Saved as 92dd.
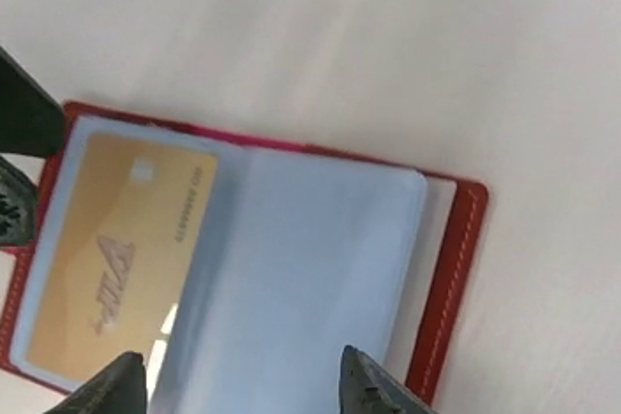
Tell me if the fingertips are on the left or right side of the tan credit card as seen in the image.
Right
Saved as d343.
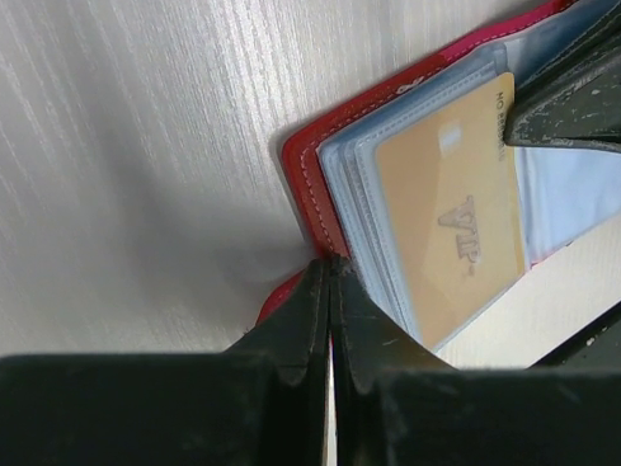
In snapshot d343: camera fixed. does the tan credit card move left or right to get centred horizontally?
Left
